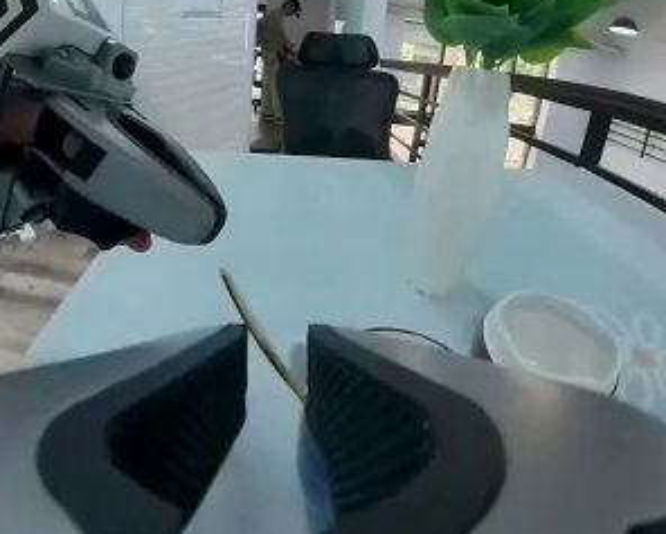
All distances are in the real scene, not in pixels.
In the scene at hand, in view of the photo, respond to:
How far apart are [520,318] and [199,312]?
0.25m

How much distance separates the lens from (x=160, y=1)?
5.803 ft

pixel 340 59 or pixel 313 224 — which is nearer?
pixel 313 224

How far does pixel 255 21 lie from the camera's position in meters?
2.02

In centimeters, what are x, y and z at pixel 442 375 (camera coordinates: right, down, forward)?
(2.5, 2.6, 8.3)

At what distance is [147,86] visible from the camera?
2.16m

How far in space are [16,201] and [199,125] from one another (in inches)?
107.67

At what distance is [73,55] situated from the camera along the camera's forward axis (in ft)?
0.37

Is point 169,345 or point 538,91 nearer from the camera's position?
point 169,345

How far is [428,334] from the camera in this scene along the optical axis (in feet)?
0.99

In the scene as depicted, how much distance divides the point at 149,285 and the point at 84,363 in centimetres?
25.3

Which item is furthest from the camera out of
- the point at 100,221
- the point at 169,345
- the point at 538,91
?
the point at 538,91

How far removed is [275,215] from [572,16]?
380 mm

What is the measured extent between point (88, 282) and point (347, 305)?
24.3 cm

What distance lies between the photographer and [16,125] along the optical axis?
0.348ft

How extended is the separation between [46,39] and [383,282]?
336 millimetres

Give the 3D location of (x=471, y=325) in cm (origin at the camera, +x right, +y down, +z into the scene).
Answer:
(12.4, 5.6, 31.6)

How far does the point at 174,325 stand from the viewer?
267 mm

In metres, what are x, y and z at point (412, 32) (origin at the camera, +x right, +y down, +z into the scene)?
(1.197, -3.002, 3.779)

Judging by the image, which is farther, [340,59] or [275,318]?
[340,59]

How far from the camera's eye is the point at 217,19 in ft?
6.42

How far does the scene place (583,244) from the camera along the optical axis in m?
0.47

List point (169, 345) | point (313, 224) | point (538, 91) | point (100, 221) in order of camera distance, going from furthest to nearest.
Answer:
1. point (538, 91)
2. point (313, 224)
3. point (100, 221)
4. point (169, 345)
